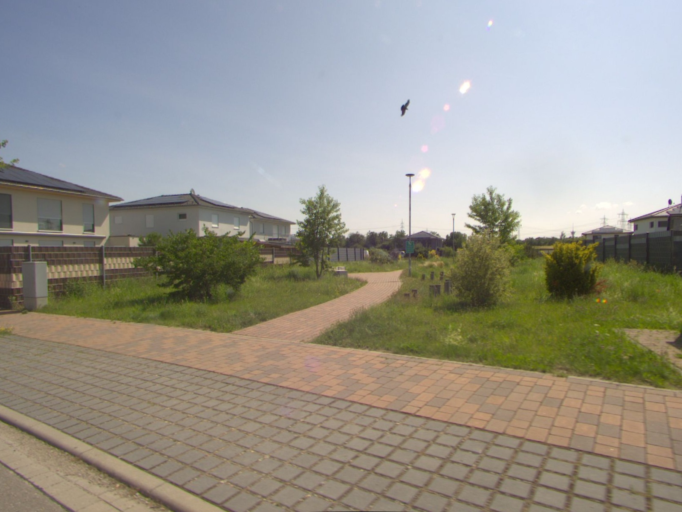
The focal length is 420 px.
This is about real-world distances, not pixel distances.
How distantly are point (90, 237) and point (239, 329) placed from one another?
97.7ft

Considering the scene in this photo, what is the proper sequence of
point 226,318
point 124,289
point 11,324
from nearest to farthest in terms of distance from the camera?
point 226,318, point 11,324, point 124,289

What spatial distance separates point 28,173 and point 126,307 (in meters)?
25.3

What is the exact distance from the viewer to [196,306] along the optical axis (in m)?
10.4

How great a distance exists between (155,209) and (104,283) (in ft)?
95.6

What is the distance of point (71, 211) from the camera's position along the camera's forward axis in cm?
3132

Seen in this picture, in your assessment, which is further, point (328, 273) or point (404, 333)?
point (328, 273)

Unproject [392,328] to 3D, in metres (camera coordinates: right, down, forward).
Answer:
(0.91, 1.22, 7.31)

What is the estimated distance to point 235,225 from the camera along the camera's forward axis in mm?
46176

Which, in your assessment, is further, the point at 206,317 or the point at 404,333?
the point at 206,317

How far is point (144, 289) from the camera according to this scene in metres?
15.5

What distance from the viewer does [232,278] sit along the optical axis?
41.4 feet

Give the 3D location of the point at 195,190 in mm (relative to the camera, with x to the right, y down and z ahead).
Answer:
(-16195, -6945, 47631)

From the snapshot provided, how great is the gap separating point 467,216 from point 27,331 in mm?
19821

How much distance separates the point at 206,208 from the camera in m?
41.6

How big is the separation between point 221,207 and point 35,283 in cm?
3144

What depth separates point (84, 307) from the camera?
11.5 m

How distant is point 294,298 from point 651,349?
9.36 meters

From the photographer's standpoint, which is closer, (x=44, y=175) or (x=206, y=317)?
(x=206, y=317)

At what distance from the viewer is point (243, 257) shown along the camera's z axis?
13275 millimetres

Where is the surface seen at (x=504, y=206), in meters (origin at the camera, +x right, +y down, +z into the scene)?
(9.51, -2.75, 23.95)

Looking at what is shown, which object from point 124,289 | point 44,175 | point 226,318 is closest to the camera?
point 226,318

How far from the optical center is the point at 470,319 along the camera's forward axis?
26.2 feet
